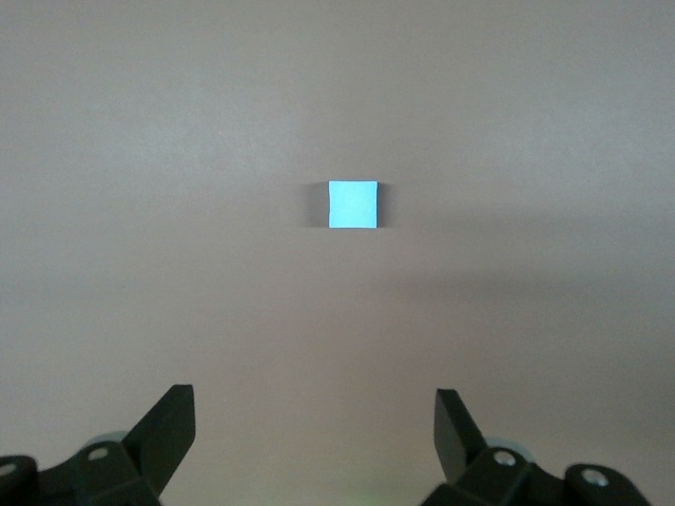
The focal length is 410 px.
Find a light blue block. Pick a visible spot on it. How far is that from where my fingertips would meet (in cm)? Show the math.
Where the fingertips would meet: pixel (315, 412), depth ≈ 16.4 cm
Light blue block: pixel (352, 197), depth ≈ 51.9 cm
Ahead = object depth - fingertip depth = 51.9 - 16.4 = 35.5 cm
Right of the fingertips ≈ 2.5 cm
Down from the fingertips ≈ -13.8 cm
Total distance = sqrt(ahead^2 + right^2 + down^2) = sqrt(35.5^2 + 2.5^2 + (-13.8)^2) = 38.2 cm
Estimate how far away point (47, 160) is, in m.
0.574
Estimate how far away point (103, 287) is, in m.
0.606
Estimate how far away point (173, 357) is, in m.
0.625
